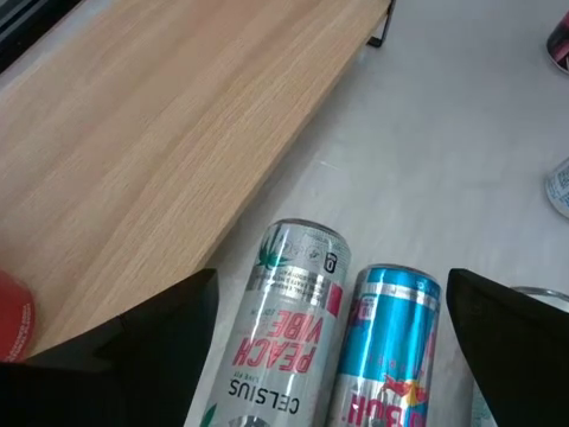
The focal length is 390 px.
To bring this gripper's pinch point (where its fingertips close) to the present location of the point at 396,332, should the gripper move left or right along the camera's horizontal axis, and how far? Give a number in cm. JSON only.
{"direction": "right", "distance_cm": 4.7}

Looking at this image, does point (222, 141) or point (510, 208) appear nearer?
point (222, 141)

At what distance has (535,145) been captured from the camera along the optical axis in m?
0.320

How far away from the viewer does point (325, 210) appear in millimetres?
289

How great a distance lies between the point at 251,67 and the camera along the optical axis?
0.925 ft

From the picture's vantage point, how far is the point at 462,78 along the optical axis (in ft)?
1.146

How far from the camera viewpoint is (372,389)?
7.55 inches

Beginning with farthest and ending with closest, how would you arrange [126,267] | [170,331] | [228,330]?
[228,330], [126,267], [170,331]

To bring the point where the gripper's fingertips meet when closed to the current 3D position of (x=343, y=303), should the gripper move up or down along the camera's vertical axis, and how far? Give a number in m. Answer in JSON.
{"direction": "down", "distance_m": 0.040}

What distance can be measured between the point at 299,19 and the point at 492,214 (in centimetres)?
21.6

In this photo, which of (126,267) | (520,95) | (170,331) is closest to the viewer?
(170,331)

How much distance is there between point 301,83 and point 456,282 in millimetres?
213

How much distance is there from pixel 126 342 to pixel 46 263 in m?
0.185

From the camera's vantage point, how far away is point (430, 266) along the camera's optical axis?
272mm

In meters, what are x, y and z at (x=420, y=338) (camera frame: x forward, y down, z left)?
(0.202, 0.067, -0.073)

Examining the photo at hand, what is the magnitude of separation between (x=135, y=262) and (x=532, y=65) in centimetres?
39.0

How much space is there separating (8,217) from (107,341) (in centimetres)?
21.0

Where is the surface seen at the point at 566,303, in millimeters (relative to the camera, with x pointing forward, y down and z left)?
(207, 50, -157)

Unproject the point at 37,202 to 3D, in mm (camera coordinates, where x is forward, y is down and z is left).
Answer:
(232, -7, 147)

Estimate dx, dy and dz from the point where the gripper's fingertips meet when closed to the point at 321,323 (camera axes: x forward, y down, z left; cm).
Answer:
(9.4, 3.8, -0.7)

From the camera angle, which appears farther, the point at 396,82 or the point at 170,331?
the point at 396,82

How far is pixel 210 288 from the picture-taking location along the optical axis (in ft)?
0.318

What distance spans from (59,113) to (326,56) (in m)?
0.192

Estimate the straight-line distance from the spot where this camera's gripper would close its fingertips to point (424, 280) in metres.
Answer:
0.126

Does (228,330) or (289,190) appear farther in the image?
(289,190)

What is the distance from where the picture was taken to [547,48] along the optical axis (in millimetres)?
361

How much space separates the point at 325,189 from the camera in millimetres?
297
